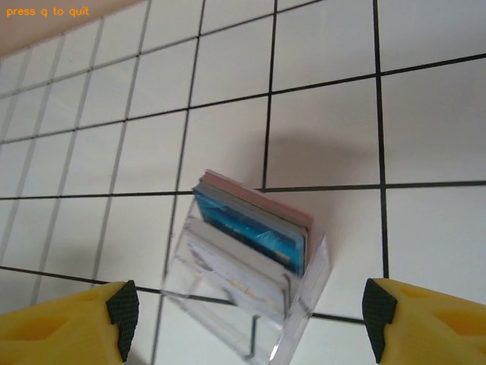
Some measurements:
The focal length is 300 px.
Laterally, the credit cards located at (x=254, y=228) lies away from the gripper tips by 0.005 metres right.
